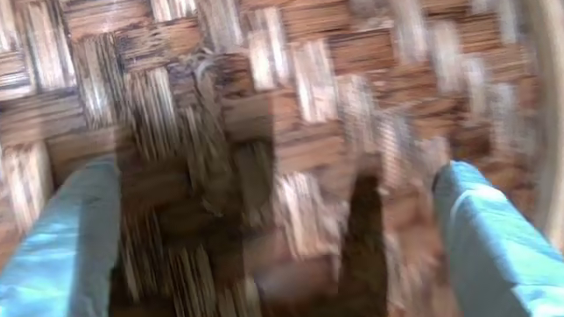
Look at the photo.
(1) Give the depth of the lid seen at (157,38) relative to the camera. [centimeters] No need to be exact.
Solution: approximately 17 centimeters
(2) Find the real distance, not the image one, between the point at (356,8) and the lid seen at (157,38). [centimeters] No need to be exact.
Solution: approximately 7 centimeters
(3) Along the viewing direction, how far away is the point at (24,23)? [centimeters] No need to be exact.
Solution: approximately 16 centimeters
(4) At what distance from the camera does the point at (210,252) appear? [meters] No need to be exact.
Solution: approximately 0.18 meters
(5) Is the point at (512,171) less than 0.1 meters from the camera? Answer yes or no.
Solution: no
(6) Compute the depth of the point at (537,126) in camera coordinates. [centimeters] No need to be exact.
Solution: approximately 22 centimeters
